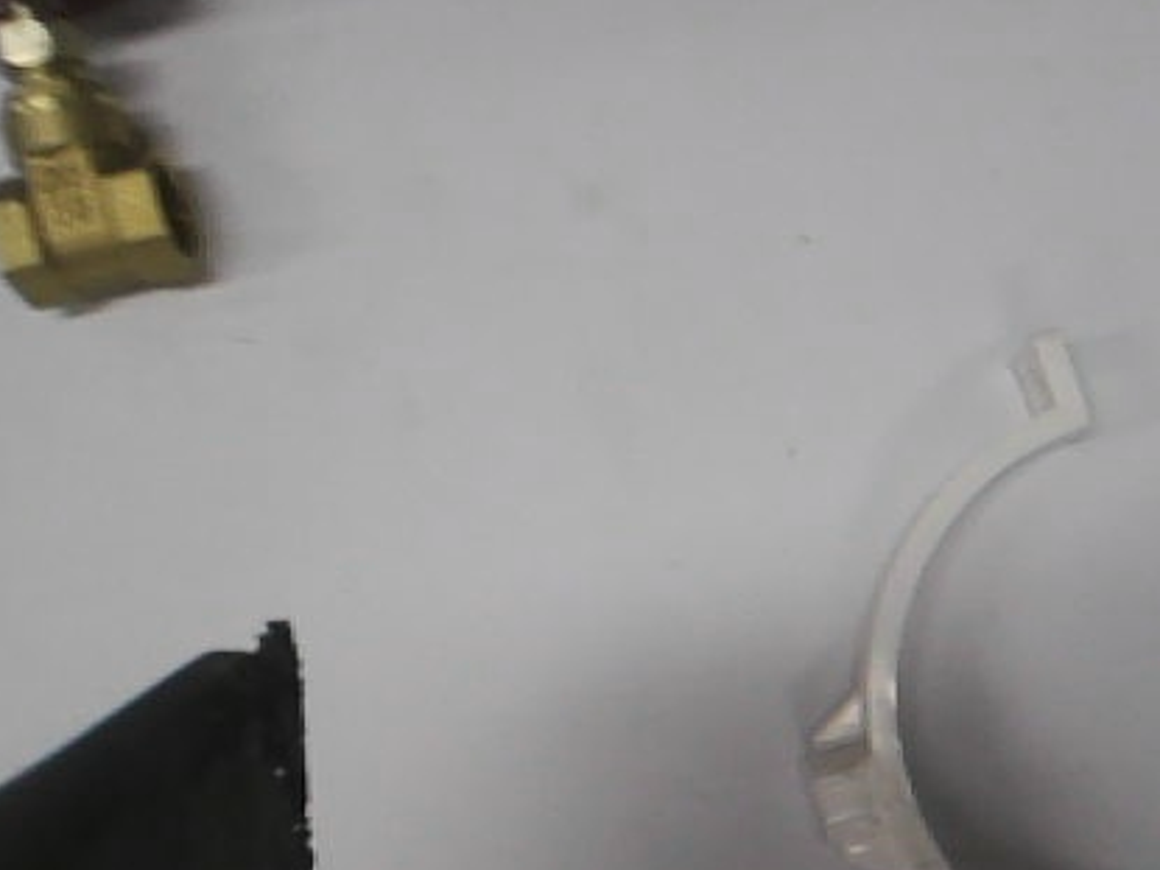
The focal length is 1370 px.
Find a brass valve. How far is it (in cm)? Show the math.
Pixel: (88, 227)
Edge pixels: (38, 19), (108, 298)
Size in pixels = sqrt((108 - 38)^2 + (298 - 19)^2) = 288 px
Physical size ≈ 5.6 cm
Distance = focal length * physical size / size in pixels = 1370 * 5.6 / 288 = 26.6 cm
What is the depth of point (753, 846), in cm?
26.8
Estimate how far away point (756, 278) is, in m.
0.293
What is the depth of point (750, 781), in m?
0.271
